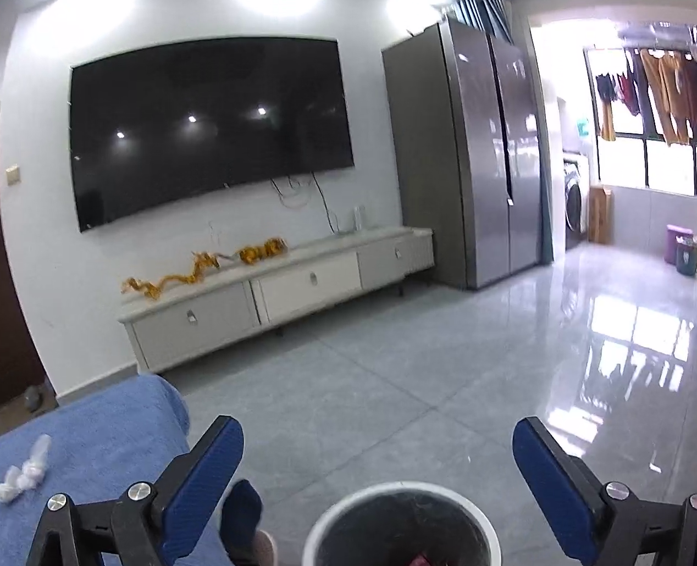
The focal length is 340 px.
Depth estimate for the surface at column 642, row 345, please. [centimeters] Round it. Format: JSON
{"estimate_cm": 112}
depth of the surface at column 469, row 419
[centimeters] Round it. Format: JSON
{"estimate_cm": 96}
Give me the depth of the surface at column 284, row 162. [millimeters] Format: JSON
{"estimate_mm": 1769}
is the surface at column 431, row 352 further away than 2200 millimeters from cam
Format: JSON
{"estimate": false}
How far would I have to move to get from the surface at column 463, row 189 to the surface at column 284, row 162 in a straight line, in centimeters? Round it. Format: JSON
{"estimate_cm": 102}
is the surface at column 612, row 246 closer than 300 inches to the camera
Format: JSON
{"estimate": true}
